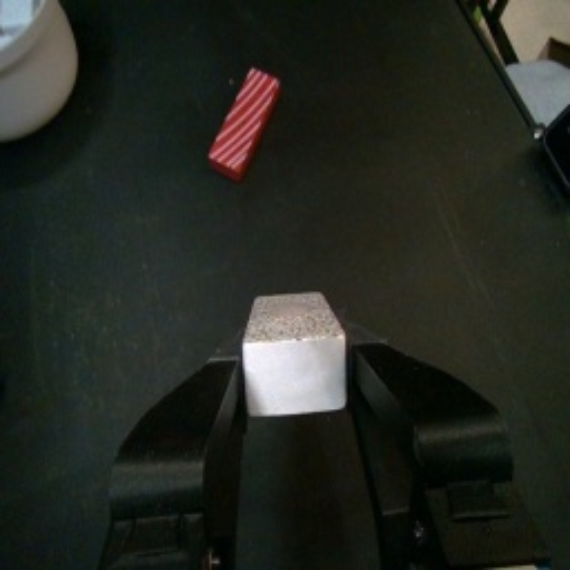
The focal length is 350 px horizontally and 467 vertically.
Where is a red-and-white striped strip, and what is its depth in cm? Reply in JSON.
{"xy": [232, 150], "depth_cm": 26.8}
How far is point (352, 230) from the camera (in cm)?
26.3
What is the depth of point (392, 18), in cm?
34.2
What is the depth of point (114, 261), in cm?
24.3
